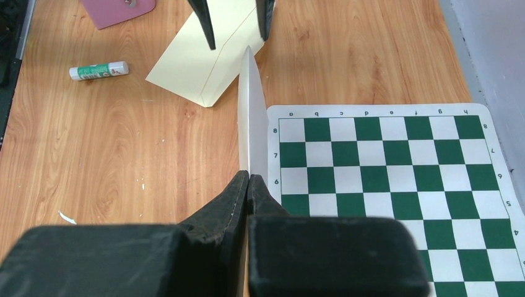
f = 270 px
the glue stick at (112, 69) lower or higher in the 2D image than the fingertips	higher
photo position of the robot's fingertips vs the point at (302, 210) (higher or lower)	higher
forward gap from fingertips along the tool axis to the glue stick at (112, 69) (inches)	10
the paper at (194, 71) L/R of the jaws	left
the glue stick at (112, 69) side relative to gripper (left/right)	left
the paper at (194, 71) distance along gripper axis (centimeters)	28
